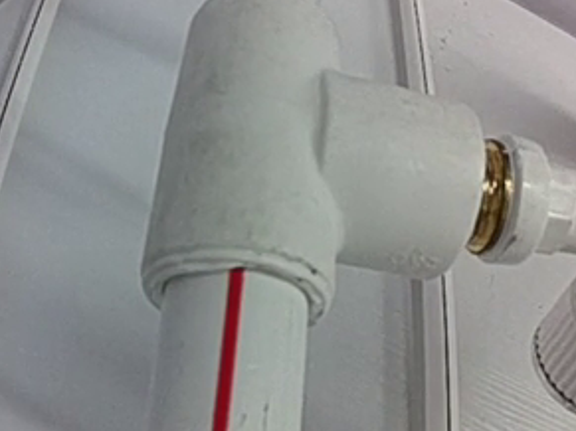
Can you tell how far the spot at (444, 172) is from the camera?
It's about 123 millimetres away.

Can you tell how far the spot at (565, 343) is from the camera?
It's about 173 millimetres away.

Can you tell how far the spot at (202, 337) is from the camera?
It's about 104 millimetres away.

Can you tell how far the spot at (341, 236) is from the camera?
It's about 122 millimetres away.

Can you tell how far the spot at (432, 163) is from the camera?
It's about 122 millimetres away.

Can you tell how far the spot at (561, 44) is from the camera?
It's about 756 millimetres away.

